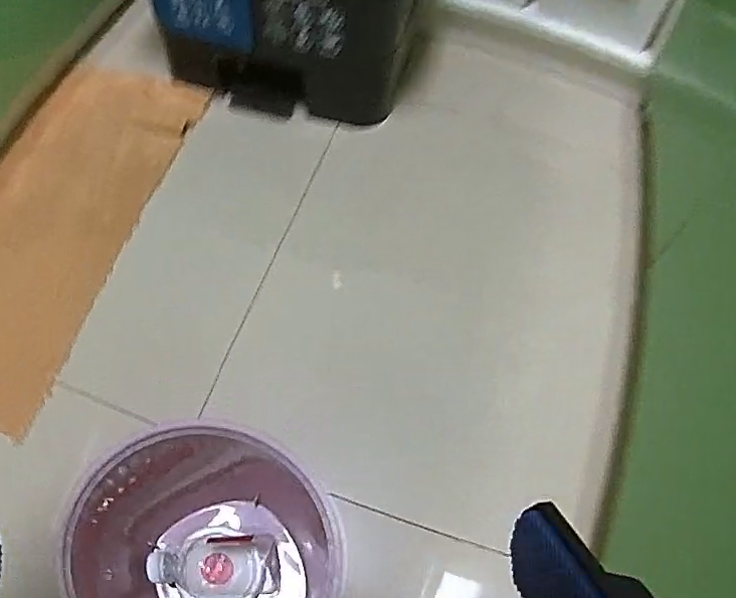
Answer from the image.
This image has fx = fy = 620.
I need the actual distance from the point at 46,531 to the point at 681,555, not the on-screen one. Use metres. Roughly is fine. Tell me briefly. The distance from the point at 46,531 to the point at 681,555 is 0.62m.
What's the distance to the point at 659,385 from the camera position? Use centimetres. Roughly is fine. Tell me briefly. The range from the camera to the point at 659,385 is 60cm.
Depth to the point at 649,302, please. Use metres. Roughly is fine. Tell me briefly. In this image, the depth of the point at 649,302 is roughly 0.72m.
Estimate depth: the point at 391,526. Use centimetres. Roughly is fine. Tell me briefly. The point at 391,526 sits 62cm from the camera.
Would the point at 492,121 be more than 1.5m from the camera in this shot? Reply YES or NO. NO.
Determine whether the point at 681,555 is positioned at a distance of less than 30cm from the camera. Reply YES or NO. NO.
